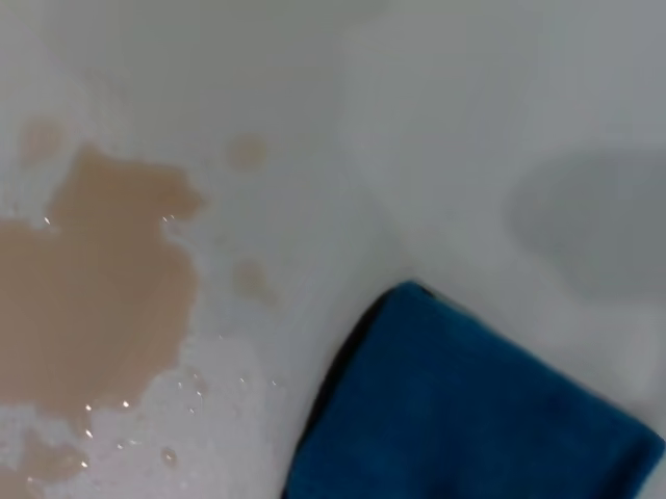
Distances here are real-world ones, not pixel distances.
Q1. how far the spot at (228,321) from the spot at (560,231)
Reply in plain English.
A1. Straight line: 5.5 inches.

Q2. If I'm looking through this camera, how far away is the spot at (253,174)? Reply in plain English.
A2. About 9.6 inches.

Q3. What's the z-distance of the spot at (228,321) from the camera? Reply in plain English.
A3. Around 9.5 inches.

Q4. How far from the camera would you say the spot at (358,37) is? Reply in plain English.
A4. 9.7 inches, roughly.

